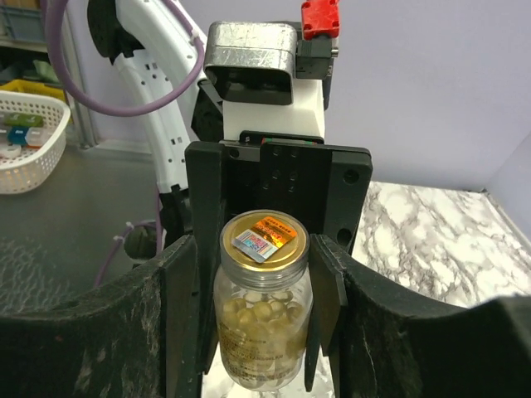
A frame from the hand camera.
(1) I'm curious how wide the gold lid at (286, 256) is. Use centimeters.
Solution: 3.7 cm
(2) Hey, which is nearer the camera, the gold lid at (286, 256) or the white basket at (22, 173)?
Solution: the gold lid
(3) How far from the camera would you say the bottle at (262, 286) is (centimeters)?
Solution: 13.5 cm
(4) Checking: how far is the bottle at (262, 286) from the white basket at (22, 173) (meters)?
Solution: 0.607 m
